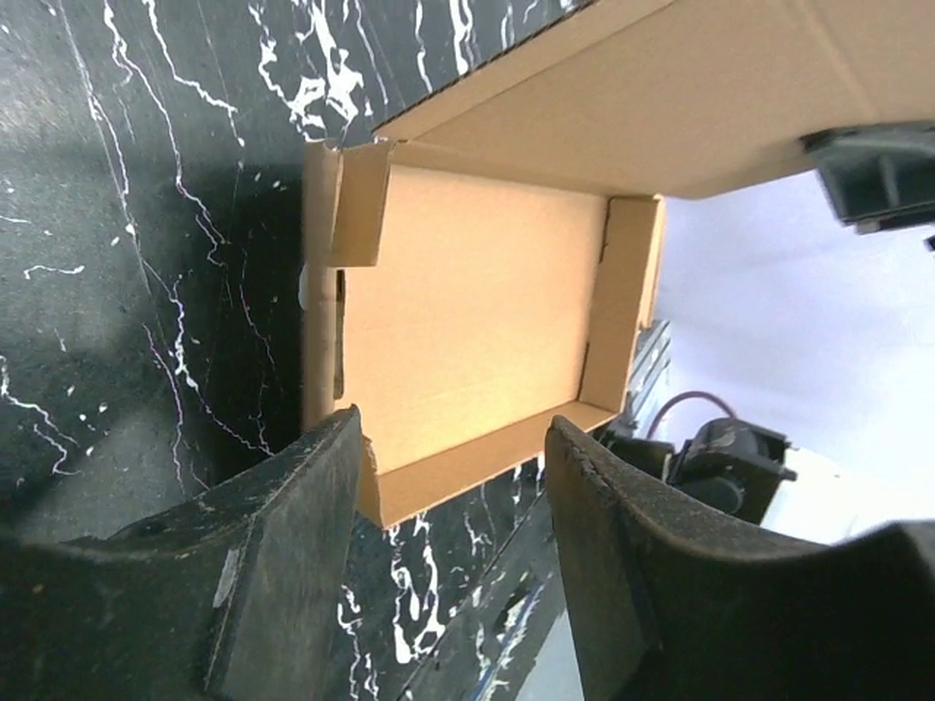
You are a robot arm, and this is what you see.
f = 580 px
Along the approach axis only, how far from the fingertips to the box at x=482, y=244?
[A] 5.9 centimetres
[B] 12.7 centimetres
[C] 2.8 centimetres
[B] 12.7 centimetres
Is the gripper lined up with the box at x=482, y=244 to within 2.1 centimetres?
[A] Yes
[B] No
[B] No
